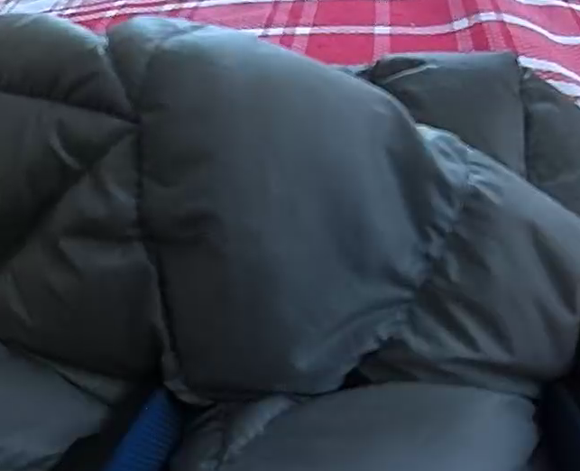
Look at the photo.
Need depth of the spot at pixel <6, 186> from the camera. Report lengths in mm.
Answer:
About 106mm.
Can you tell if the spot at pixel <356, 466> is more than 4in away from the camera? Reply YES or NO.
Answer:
NO.
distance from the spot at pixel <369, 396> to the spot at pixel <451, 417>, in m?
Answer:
About 0.015m.
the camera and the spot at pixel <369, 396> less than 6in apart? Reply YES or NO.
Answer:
YES.
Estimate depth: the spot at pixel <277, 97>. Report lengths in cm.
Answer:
About 9.2cm.
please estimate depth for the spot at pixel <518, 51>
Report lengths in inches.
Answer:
About 8.3in.
